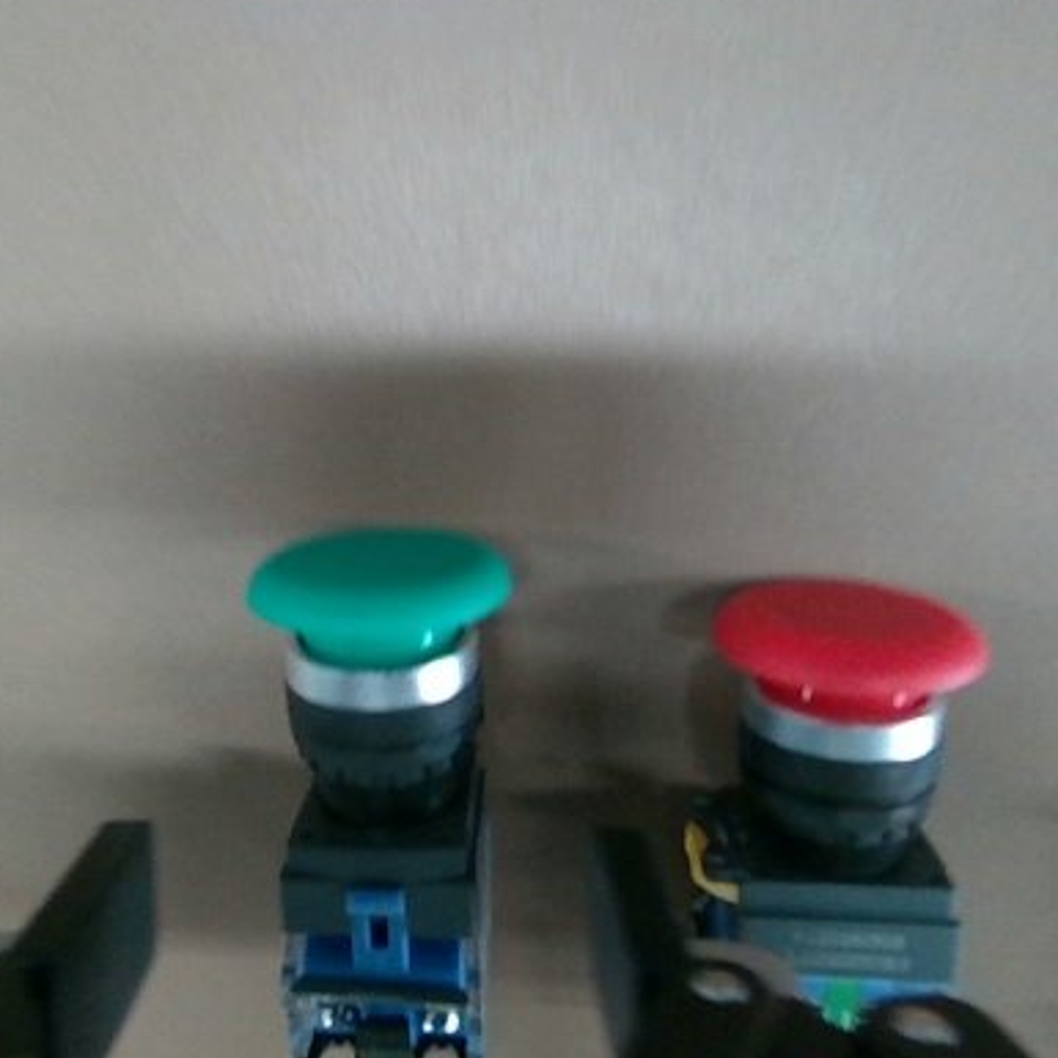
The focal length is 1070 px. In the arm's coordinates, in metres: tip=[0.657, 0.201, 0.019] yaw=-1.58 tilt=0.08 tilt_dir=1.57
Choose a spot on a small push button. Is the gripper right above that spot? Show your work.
Small push button: at (380, 790)
Where the gripper would land: (379, 877)
Gap right in the image ≈ 0.002 m
Gap up in the image ≈ 0.017 m
Image right, in the arm's axes = (cos(yaw), sin(yaw)) = (cos(-1.58), sin(-1.58)) = (-0.009, -1.000)
Image up, in the arm's axes = (-sin(yaw), cos(yaw)) = (1.000, -0.009)
Move = gap right × image right + gap up × image up = 0.002 × (-0.009, -1.000) + 0.017 × (1.000, -0.009) = (0.017, -0.002) m
Target = tip + move = (0.657, 0.201) + (0.017, -0.002) = (0.674, 0.199) m
Length of the move = √(0.017² + (-0.002)²) = 0.017 m
Lined up (within 0.02 m)? 0.017 < 0.02, so yes
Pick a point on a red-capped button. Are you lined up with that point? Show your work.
Red-capped button: at (850, 773)
Where the gripper would land: (379, 877)
Gap right in the image ≈ 0.070 m
Gap up in the image ≈ 0.019 m
Image right, in the arm's axes = (cos(yaw), sin(yaw)) = (cos(-1.58), sin(-1.58)) = (-0.009, -1.000)
Image up, in the arm's axes = (-sin(yaw), cos(yaw)) = (1.000, -0.009)
Move = gap right × image right + gap up × image up = 0.070 × (-0.009, -1.000) + 0.019 × (1.000, -0.009) = (0.018, -0.070) m
Target = tip + move = (0.657, 0.201) + (0.018, -0.070) = (0.675, 0.131) m
Length of the move = √(0.018² + (-0.070)²) = 0.072 m
Lined up (within 0.02 m)? 0.072 ≥ 0.02, so no
